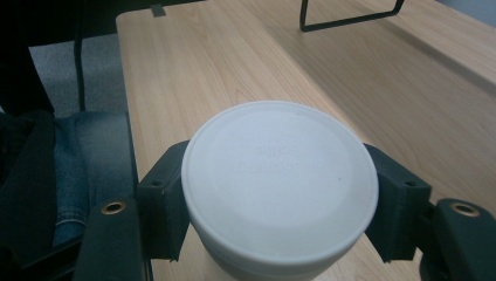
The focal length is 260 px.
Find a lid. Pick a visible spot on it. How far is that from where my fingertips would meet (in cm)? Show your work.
Where the fingertips would meet: at (267, 155), depth ≈ 11.2 cm
Lid: at (280, 177), depth ≈ 8.4 cm
Forward = object depth − fingertip depth = 8.4 − 11.2 = -2.8 cm
Right of the fingertips ≈ 0.2 cm
Down from the fingertips ≈ 0.6 cm
Distance = √(forward² + right² + down²) = √((-2.8)² + 0.2² + 0.6²) = 2.9 cm
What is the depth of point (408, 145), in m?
0.309
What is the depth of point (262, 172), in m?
0.085
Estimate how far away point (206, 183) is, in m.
0.082
